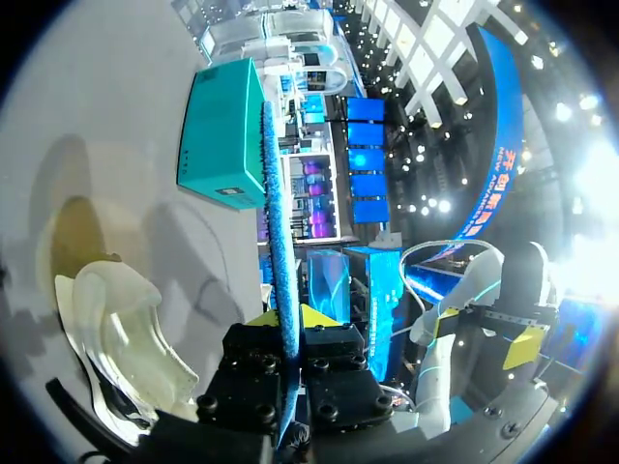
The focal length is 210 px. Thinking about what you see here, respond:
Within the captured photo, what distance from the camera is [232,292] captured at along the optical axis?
22.27 inches

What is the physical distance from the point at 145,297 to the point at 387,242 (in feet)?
22.550

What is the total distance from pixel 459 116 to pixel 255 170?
535.7cm

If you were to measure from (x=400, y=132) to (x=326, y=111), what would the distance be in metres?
2.735

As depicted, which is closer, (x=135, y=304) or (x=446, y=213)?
(x=135, y=304)

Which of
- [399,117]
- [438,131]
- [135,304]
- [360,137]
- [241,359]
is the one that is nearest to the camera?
[241,359]

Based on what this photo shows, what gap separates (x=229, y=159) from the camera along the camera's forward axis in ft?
1.041

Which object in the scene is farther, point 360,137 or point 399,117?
point 360,137

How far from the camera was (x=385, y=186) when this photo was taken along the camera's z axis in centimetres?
663.0

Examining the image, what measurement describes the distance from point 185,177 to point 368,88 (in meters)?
8.261

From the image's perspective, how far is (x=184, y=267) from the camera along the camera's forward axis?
337 millimetres

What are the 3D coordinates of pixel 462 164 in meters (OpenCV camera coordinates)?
(3.846, -1.609, 3.633)

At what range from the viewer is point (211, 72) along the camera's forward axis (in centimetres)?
32.4

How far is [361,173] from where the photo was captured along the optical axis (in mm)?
6627

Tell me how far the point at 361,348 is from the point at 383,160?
298.23 inches

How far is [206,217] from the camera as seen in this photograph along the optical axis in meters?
0.446

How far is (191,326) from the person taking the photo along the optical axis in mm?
325

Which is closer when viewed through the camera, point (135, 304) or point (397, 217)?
point (135, 304)

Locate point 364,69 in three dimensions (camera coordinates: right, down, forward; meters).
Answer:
(2.260, -6.038, 5.582)

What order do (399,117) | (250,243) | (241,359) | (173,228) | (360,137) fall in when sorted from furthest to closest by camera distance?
(360,137)
(399,117)
(250,243)
(173,228)
(241,359)

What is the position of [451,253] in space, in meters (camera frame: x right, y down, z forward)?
(3.889, 0.586, 4.346)

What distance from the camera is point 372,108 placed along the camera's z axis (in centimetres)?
609.8

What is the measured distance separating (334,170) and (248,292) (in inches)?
251.38
